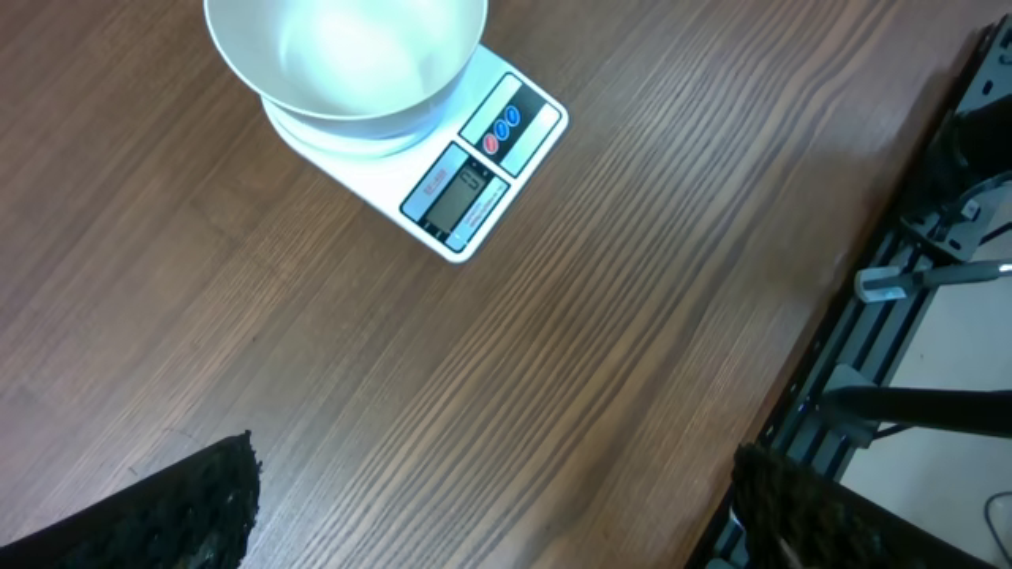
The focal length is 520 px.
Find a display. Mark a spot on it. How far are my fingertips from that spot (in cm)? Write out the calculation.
Where the fingertips would meet: pixel (501, 467), depth: about 9.5 cm
Display: pixel (468, 182), depth: about 38.0 cm
Ahead = object depth - fingertip depth = 38.0 - 9.5 = 28.5 cm
Right of the fingertips: about -2.7 cm
Down from the fingertips: about -11.0 cm
Total distance = sqrt(ahead^2 + right^2 + down^2) = sqrt(28.5^2 + (-2.7)^2 + (-11.0)^2) = 30.7 cm
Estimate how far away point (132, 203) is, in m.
0.372
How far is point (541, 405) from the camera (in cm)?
37.9
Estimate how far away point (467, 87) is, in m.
0.388
